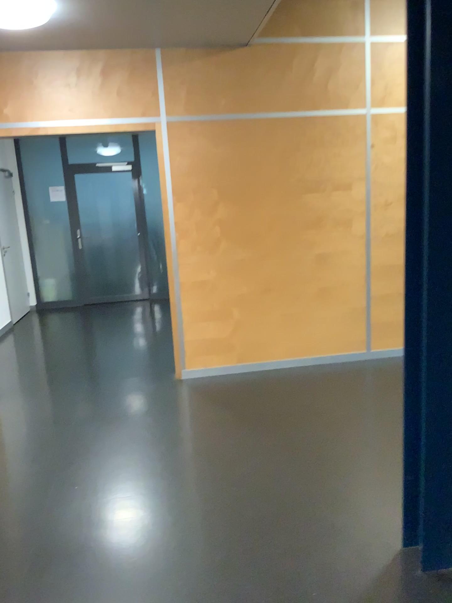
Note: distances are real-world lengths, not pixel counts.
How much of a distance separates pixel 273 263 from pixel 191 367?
3.65ft

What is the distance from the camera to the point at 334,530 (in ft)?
7.15

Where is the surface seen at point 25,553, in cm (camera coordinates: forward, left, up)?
(212, 85, -110)

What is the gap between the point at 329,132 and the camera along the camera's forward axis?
4.02 m

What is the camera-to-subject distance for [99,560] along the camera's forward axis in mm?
2045

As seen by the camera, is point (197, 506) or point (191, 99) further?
point (191, 99)

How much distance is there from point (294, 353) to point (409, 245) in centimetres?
263

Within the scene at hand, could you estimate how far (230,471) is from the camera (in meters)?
2.71

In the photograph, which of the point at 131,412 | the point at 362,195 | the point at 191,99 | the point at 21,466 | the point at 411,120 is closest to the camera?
the point at 411,120

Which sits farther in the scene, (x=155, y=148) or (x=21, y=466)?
(x=155, y=148)

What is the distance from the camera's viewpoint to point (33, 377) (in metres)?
4.44

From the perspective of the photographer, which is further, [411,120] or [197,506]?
[197,506]

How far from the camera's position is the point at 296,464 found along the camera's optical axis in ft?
9.01

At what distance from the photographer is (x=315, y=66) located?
3920 millimetres

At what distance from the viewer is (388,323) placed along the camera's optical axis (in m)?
4.36

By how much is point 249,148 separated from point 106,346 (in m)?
2.36

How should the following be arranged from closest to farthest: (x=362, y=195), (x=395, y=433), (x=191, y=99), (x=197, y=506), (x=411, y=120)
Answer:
(x=411, y=120), (x=197, y=506), (x=395, y=433), (x=191, y=99), (x=362, y=195)

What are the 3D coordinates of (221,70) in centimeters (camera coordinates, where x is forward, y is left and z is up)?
(382, 3, 172)

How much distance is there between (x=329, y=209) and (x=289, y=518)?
2.59 m

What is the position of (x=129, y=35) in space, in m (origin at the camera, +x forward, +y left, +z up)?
(3.28, 0.63, 1.71)

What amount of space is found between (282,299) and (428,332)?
2.40 m

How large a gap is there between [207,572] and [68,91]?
329 centimetres

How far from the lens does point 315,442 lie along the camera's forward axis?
2.98 meters
